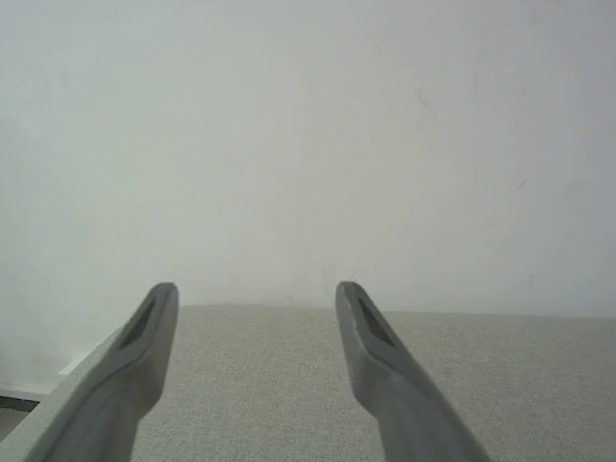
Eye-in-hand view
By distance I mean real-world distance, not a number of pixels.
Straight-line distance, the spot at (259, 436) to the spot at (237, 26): 41.6 centimeters.
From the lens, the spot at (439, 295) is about 54.0 centimeters away.
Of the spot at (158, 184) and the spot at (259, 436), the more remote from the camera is the spot at (158, 184).
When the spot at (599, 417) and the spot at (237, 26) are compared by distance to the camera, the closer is the spot at (599, 417).
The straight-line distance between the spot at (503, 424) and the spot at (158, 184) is 47.2 centimeters.
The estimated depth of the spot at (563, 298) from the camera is 51.7 centimeters.
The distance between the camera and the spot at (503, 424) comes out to 27.8 centimeters.
